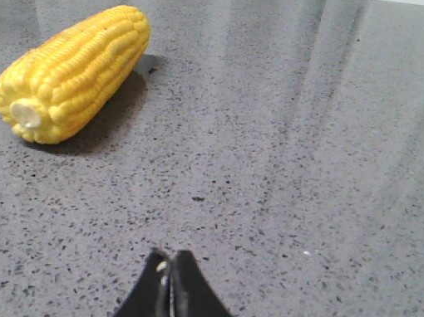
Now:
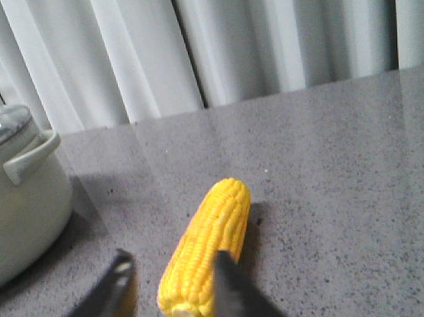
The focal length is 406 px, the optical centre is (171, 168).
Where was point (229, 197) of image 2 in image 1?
[126, 19]
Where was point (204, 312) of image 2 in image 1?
[54, 116]
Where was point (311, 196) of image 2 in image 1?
[215, 63]
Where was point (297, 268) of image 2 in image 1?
[180, 116]
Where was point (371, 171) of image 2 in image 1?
[281, 58]
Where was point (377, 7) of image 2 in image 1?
out of view
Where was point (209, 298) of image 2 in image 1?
[68, 99]
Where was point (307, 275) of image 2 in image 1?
[190, 124]
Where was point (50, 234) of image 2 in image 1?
out of view
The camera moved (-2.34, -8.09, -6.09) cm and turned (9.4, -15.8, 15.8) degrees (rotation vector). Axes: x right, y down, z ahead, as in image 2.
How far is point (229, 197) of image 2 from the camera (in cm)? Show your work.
Match in image 1: (126, 19)
Lens distortion: small
Without the rotation = (126, 19) rotated by (-9.4, 15.8, -15.8) degrees = (209, 93)
Parallax in y = 93 - 197 = -104 px
Pixels from centre = 93 - 168 = -75 px
Depth = (focal length * move down - pixels from centre * move ahead) / parallax = (406 * (-8.09) - (-75) * (-6.09)) / (-104) = (-3284.54 - 456.75) / (-104) = -3741.29 / (-104) = 36.0 cm
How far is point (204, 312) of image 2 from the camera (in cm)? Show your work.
Match in image 1: (54, 116)
Lens distortion: small
Without the rotation = (54, 116) rotated by (-9.4, 15.8, -15.8) degrees = (168, 201)
Parallax in y = 201 - 312 = -111 px
Pixels from centre = 201 - 168 = 33 px
Depth = (focal length * move down - pixels from centre * move ahead) / parallax = (406 * (-8.09) - 33 * (-6.09)) / (-111) = (-3284.54 - (-200.97)) / (-111) = -3083.57 / (-111) = 27.8 cm
